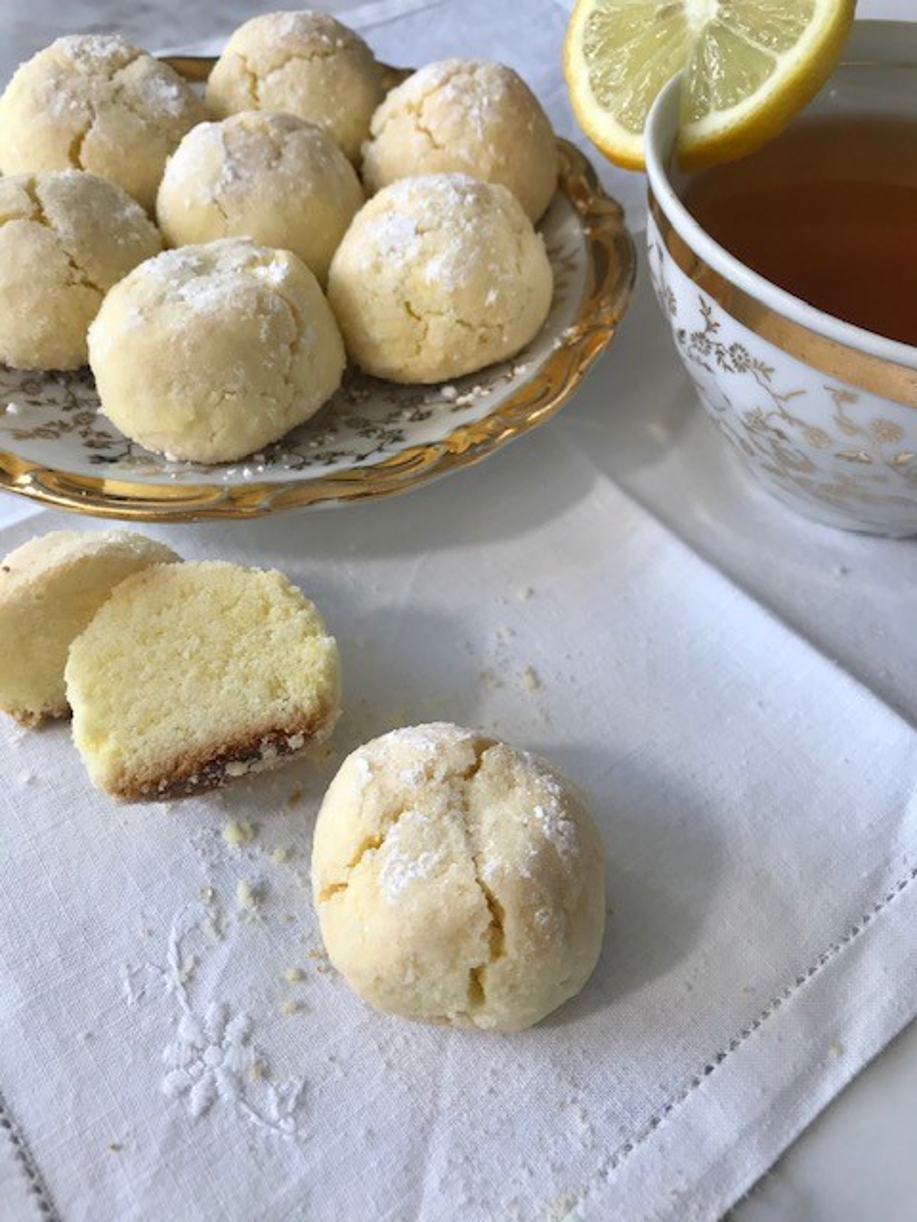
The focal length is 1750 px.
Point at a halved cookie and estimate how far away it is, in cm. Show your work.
Location: (199, 680)
Edge pixels: (73, 726), (327, 634)
Size in pixels = √((327 − 73)² + (726 − 634)²) = 270 px
Real size ≈ 3.6 cm
Distance from the camera = focal length × real size / size in pixels = 1750 × 3.6 / 270 = 23.3 cm
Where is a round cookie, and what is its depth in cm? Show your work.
Location: (457, 881)
Edge pixels: (358, 751), (556, 1003)
Size in pixels = √((556 − 358)² + (1003 − 751)²) = 320 px
Real size ≈ 4.0 cm
Distance from the camera = focal length × real size / size in pixels = 1750 × 4.0 / 320 = 21.9 cm
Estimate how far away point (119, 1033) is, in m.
0.218
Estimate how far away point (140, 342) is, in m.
0.259
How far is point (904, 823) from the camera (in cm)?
24.1
